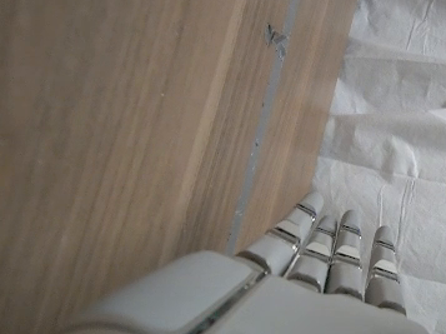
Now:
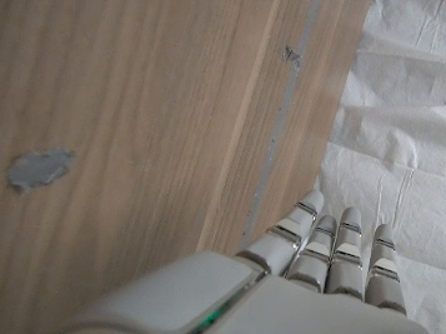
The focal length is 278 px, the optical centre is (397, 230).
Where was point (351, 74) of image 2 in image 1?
[340, 81]
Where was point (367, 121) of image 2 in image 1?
[361, 130]
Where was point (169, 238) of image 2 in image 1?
[98, 277]
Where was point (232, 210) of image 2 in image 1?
[206, 233]
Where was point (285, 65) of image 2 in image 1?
[267, 49]
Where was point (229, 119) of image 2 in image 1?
[193, 104]
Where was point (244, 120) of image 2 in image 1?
[215, 110]
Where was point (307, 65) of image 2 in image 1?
[294, 58]
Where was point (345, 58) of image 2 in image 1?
[333, 62]
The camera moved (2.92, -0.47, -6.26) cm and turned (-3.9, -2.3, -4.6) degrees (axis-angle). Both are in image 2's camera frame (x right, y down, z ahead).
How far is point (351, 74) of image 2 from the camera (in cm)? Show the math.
Match in image 1: (340, 81)
Lens distortion: small, but non-square pixels can throw off triangulation
Depth ≈ 58.8 cm
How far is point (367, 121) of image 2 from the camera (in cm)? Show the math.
Match in image 1: (361, 130)
Lens distortion: small, but non-square pixels can throw off triangulation
Depth ≈ 58.9 cm
